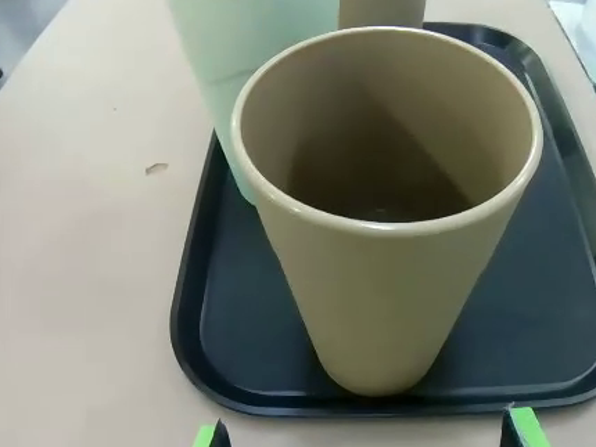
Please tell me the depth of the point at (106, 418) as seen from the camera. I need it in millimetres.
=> 251
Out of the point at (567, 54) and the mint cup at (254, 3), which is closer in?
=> mint cup at (254, 3)
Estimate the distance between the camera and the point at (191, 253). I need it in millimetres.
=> 296
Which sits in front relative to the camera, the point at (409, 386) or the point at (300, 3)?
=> point at (300, 3)
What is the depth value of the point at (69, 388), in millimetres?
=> 264
